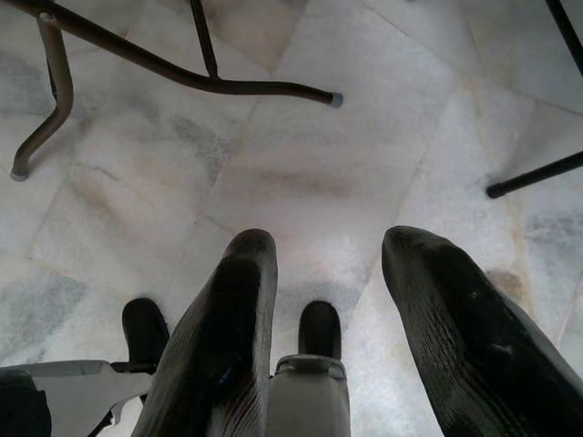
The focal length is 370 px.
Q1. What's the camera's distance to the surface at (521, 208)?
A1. ~65.4 centimetres

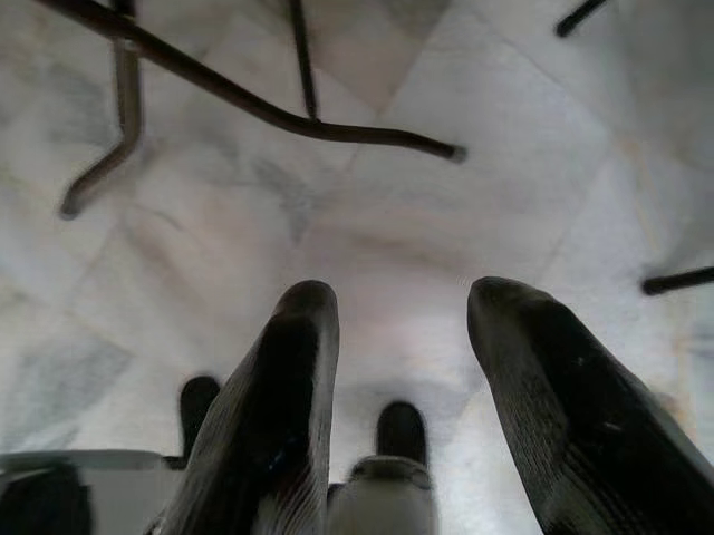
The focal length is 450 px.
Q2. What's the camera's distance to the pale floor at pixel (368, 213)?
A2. ~68.5 centimetres

